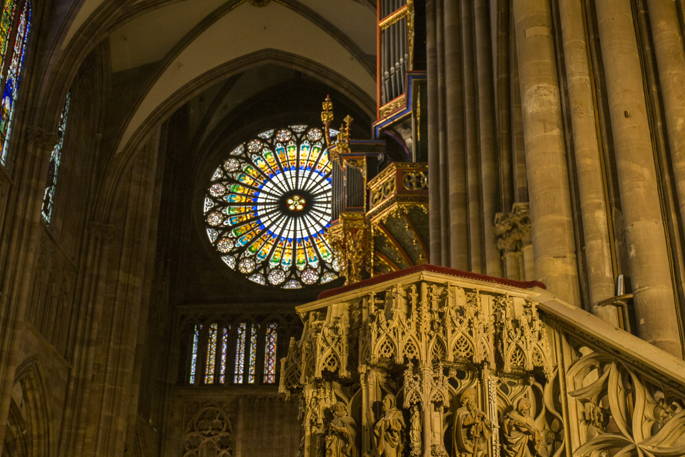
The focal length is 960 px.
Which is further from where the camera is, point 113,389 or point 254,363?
point 254,363

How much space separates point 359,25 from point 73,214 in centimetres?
681

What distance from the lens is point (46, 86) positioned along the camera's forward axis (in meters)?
16.2

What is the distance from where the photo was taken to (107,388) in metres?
18.0

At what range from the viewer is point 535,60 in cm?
644

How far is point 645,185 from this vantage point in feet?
17.1

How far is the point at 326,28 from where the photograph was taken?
64.9 ft

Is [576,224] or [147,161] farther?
[147,161]

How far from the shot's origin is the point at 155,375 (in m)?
22.3

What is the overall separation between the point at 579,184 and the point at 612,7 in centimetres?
109

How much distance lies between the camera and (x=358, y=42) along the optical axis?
19.7m

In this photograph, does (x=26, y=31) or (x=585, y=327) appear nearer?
(x=585, y=327)

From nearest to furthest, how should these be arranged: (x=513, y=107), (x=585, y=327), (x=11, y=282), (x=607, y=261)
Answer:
1. (x=585, y=327)
2. (x=607, y=261)
3. (x=513, y=107)
4. (x=11, y=282)

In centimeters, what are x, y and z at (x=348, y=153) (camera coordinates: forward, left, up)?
(1481, -10, 116)

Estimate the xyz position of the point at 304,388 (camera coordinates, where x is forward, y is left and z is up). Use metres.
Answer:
(4.08, 0.16, -0.68)

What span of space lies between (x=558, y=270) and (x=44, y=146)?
1210cm

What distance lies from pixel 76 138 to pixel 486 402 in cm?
1604

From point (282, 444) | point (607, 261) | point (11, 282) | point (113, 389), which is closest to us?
point (607, 261)

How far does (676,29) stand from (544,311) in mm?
2242

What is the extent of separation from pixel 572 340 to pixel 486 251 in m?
4.11

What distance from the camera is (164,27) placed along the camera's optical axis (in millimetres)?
19650

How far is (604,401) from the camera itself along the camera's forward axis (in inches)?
164

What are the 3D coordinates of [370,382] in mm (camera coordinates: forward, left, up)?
(3902, -116, -629)
